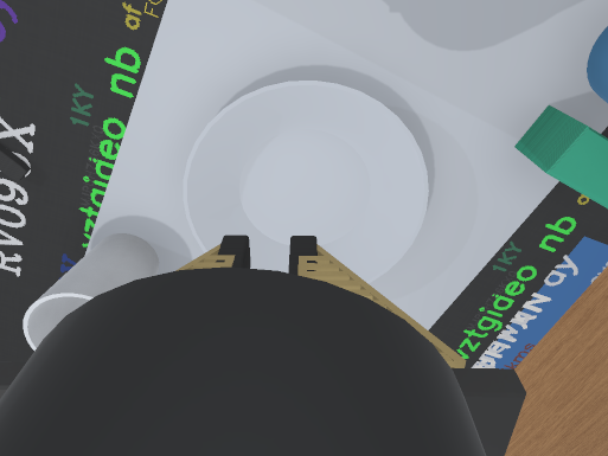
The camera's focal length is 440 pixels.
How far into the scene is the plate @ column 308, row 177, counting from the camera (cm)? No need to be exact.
34
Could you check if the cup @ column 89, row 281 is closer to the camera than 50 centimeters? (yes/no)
yes
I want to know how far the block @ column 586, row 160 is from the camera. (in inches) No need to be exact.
11
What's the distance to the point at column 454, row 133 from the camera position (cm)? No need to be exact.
33
